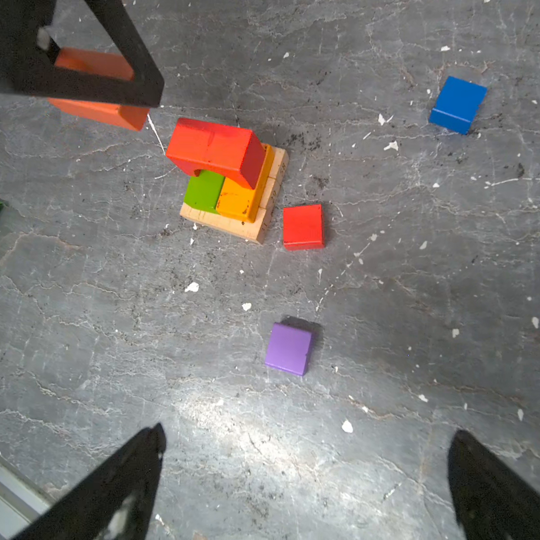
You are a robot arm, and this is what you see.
Turn this photo 90° to the right: does the red cube at [302, 226] end up below or above the blue cube at [457, 104]?
A) below
B) above
B) above
If the blue cube at [457, 104] tows the red cube at [302, 226] behind it, which way is the pair heading in the image, left or right?
A) left
B) right
B) right
If the image is read out row by row starting from the top, is the purple cube at [289, 348] reached before the red cube at [302, 226]?
A) no
B) yes
A) no
